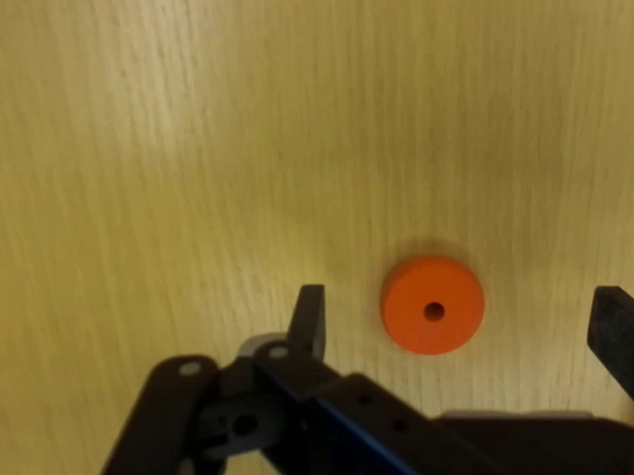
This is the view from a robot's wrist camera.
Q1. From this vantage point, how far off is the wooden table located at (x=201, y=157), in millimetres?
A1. Close to 169 mm.

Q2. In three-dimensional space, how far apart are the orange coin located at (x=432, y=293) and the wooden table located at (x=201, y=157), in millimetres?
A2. roughly 92 mm

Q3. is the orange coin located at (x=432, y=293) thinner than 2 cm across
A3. no

